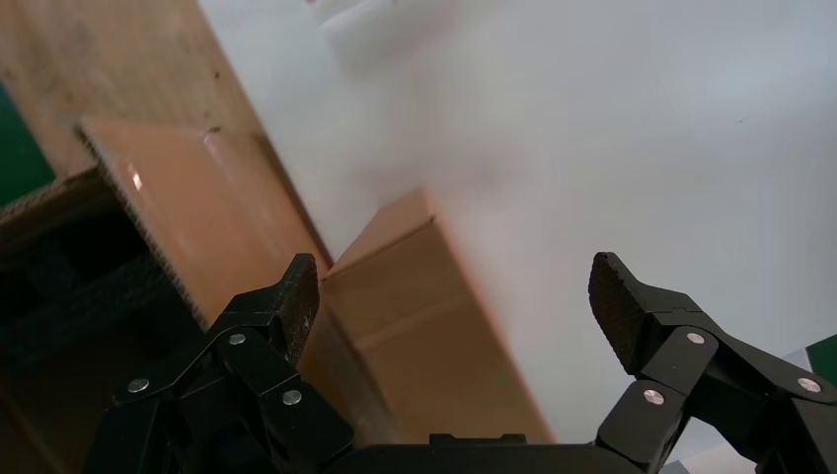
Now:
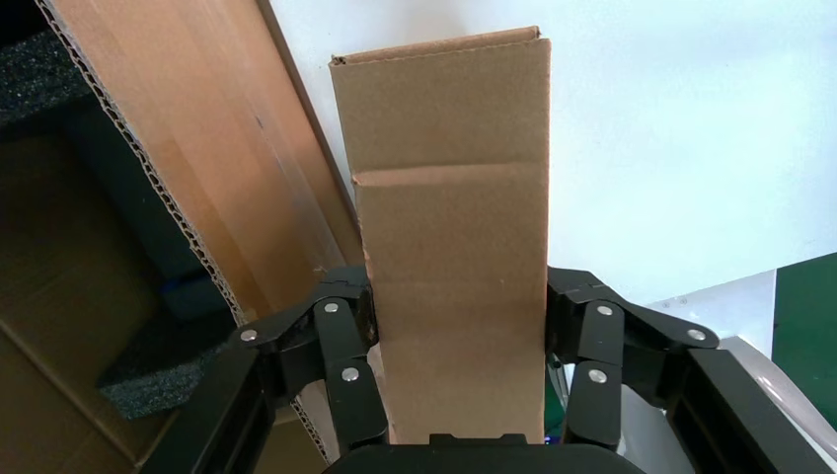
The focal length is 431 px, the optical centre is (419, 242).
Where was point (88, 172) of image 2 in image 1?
[151, 342]
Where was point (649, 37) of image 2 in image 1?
[606, 183]
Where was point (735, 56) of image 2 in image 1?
[681, 187]
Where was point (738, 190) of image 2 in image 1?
[720, 290]
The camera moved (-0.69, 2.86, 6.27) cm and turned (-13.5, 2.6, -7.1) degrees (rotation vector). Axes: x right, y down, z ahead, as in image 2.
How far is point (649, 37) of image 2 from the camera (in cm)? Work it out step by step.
Same point in image 1: (606, 183)
Lens distortion: small
With the camera's turn undone = (606, 183) rotated by (13.5, -2.6, 7.1) degrees = (605, 101)
Disparity in y = 101 - 37 = 64 px
Pixels from centre = 101 - 242 = -141 px
Depth = (focal length * move down - pixels from centre * move ahead) / disparity = (431 * 2.86 - (-141) * 6.27) / 64 = (1232.66 - (-884.07)) / 64 = 2116.73 / 64 = 33.1 cm
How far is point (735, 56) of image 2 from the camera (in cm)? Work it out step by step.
Same point in image 1: (681, 187)
Lens distortion: small
With the camera's turn undone = (681, 187) rotated by (13.5, -2.6, 7.1) degrees = (678, 115)
Disparity in y = 115 - 56 = 59 px
Pixels from centre = 115 - 242 = -127 px
Depth = (focal length * move down - pixels from centre * move ahead) / disparity = (431 * 2.86 - (-127) * 6.27) / 59 = (1232.66 - (-796.29)) / 59 = 2028.95 / 59 = 34.4 cm
